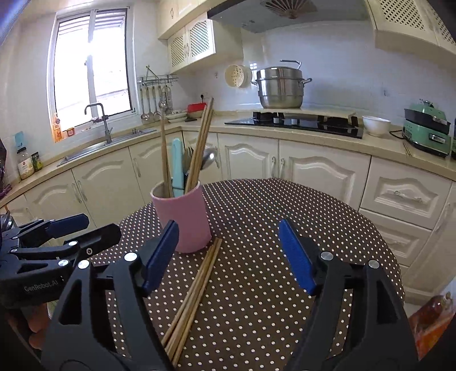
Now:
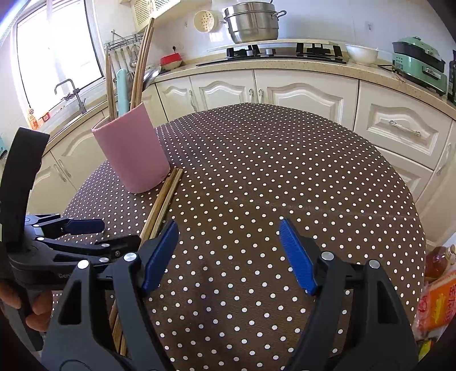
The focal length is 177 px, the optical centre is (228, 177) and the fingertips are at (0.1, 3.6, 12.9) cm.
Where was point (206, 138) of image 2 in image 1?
[239, 210]
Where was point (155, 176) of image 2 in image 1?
[199, 242]
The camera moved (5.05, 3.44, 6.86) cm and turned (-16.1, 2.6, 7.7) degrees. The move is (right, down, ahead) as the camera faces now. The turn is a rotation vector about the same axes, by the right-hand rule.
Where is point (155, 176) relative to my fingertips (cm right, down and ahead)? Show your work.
Same point in image 1: (199, 242)
Lens distortion: too large to triangulate
Depth ≈ 23.4 cm
Right of the camera ≈ -10.4 cm
Down from the camera ≈ -0.1 cm
Offset = (right, down, depth) - fingertips = (-10.4, -0.1, 23.4) - (0.1, 3.6, 12.9) = (-10.5, -3.7, 10.5) cm
Between the fingers? no
